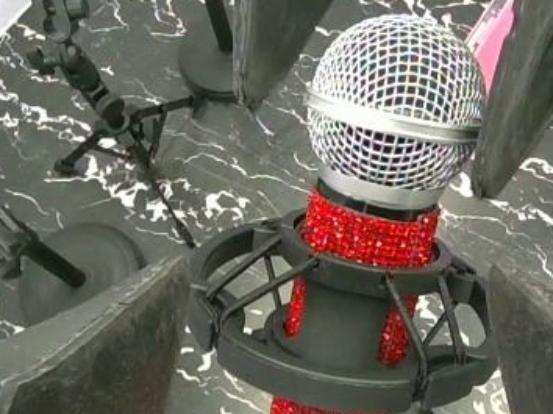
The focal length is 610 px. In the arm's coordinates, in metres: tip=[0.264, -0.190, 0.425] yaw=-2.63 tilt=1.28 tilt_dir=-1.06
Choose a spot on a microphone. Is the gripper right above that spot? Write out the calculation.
Microphone: pixel (372, 230)
Going straight down, the gripper lands at: (337, 303)
Gap right in the picture: about 0.010 m
Gap up in the picture: about 0.017 m
Picture right, in the arm's axes = (cos(yaw), sin(yaw)) = (cos(-2.63), sin(-2.63)) = (-0.872, -0.490)
Picture up, in the arm's axes = (-sin(yaw), cos(yaw)) = (0.490, -0.872)
Move = gap right * picture right + gap up * picture up = 0.010 * (-0.872, -0.490) + 0.017 * (0.490, -0.872) = (0.000, -0.020) m
Goal = tip + move = (0.264, -0.190) + (0.000, -0.020) = (0.264, -0.210) m
Length of the move = sqrt(0.000^2 + (-0.020)^2) = 0.02000 m
Lined up (within 0.02 m)? 0.02000 >= 0.02, so no
